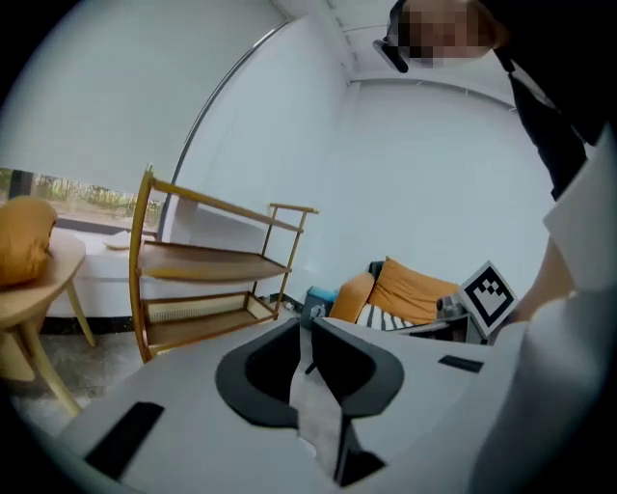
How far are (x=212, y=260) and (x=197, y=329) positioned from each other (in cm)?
39.8

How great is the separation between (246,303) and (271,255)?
1.257 ft

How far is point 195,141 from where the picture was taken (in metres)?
0.452

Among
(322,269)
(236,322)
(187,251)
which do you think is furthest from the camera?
(322,269)

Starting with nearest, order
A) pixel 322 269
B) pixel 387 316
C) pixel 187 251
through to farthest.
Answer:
1. pixel 187 251
2. pixel 387 316
3. pixel 322 269

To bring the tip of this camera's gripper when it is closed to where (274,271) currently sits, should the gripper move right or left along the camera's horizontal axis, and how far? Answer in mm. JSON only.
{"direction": "left", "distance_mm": 163}

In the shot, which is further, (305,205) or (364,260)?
(305,205)

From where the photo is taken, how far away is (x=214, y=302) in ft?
2.363

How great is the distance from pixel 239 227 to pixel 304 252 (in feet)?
2.126

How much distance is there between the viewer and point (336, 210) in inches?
47.19

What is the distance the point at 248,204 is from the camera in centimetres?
79.0

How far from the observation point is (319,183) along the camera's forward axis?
4.283ft

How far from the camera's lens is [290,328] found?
0.303ft

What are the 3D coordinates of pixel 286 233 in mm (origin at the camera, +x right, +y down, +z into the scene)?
(-165, -107, 1115)

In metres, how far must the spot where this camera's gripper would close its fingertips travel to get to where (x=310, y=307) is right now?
0.970

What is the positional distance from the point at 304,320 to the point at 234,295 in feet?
1.744

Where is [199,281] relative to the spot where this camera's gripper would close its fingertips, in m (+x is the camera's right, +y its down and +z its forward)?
(-0.324, 0.044, 0.250)

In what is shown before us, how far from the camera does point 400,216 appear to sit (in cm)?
97.2

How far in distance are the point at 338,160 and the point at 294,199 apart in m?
0.591

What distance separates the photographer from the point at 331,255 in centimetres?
119.2

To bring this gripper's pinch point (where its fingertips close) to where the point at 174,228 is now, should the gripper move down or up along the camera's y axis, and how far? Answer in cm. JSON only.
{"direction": "up", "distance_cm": 13.6}

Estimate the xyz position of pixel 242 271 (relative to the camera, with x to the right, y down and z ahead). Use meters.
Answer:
(-0.247, 0.090, 0.517)

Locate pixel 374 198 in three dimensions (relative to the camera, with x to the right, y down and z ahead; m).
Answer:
(0.527, -0.393, 1.065)

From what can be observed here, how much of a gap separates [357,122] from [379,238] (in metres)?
1.191

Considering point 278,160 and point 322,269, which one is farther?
point 322,269

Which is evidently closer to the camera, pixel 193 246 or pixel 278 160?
pixel 193 246

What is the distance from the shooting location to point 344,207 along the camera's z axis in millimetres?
1169
